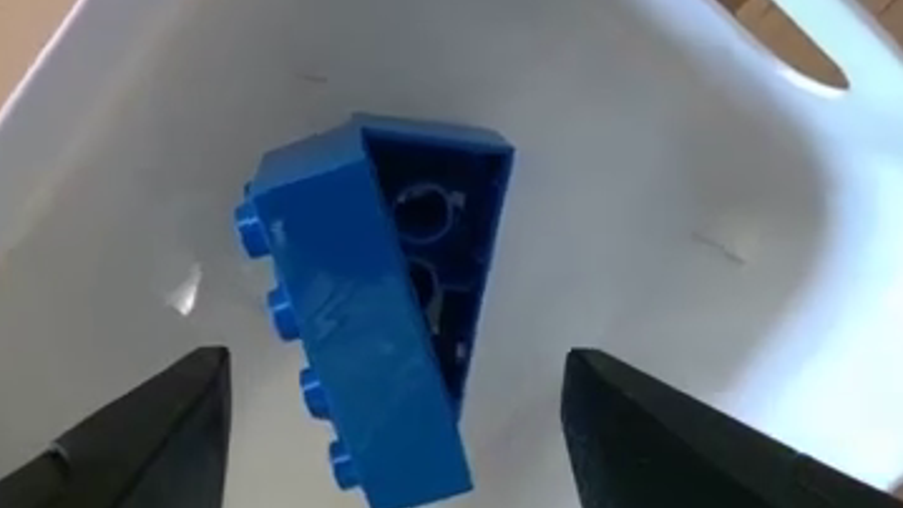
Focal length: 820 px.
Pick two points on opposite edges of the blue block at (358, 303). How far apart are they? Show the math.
True size ≈ 7.0 cm
Opposite edges: (336, 478), (383, 117)
Apparent size = √((383 − 336)² + (478 − 117)²) = 364 px
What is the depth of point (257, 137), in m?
0.183
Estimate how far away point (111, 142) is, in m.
0.185
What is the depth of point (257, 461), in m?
0.209
